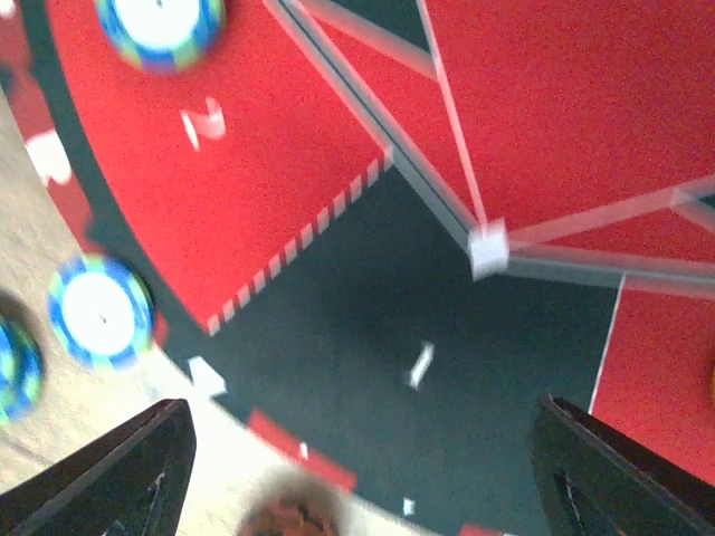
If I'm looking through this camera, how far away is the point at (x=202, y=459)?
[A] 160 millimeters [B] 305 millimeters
[A] 160 millimeters
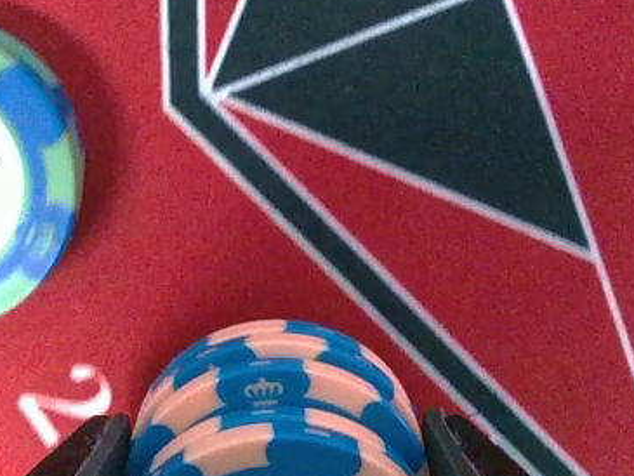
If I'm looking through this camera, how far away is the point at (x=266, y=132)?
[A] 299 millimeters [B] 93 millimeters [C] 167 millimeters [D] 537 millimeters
[B] 93 millimeters
